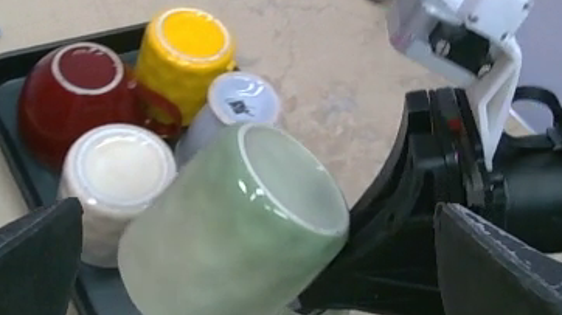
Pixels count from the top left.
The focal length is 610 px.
Prompt: Suppose two grippers wait at opposite side edges of the image. Which one, left or right, has the shorter reach to the red mug?
Response: Left

Prompt: If the red mug were pushed directly toward the centre of the photo, which way would it move in the image, right or left?
Response: Right

